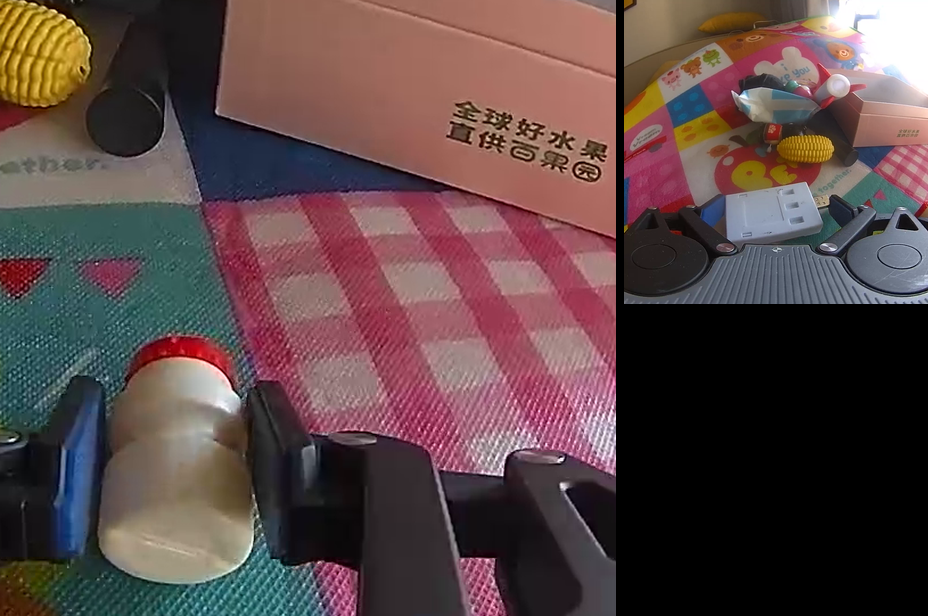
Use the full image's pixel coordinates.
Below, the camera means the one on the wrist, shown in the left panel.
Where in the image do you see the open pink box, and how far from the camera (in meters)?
(534, 101), 0.236 meters

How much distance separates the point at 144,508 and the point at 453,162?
16.8 cm

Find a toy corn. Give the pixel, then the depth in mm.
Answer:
[9, 50], 241 mm

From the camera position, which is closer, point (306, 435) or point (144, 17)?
point (306, 435)

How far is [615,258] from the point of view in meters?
0.249

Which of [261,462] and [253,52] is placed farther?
[253,52]

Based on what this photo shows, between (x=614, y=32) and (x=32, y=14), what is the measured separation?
17.7cm

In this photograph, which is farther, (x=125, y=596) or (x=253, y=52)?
(x=253, y=52)

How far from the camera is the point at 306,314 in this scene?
211 millimetres

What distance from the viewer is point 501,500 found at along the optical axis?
0.314ft

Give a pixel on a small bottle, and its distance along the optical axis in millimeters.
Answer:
[176,454], 124 millimeters

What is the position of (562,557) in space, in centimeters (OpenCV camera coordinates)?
(2.4, 2.4, 7.5)

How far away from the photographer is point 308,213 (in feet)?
0.792

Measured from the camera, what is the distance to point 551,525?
0.264 feet

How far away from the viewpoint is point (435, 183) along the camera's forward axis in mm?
265

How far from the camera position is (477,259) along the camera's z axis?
238mm

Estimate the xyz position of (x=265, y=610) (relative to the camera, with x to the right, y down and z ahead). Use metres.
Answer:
(-0.006, 0.056, 0.150)

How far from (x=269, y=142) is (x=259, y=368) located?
98 mm

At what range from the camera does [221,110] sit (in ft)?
0.882

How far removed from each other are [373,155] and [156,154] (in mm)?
68
